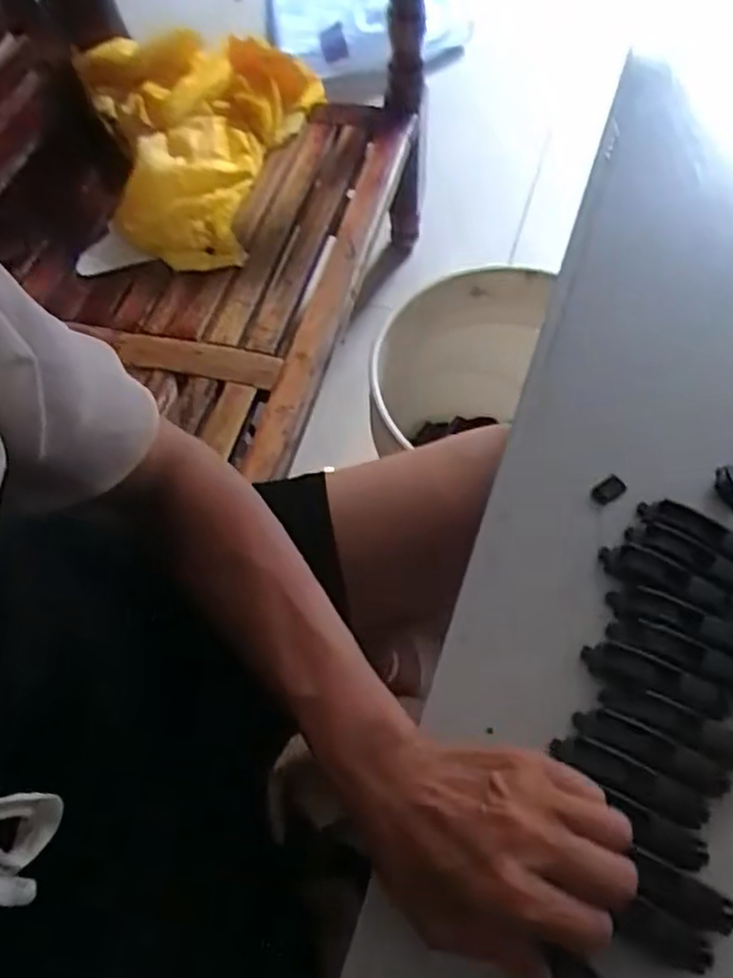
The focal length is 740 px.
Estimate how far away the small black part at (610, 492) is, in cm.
45.3
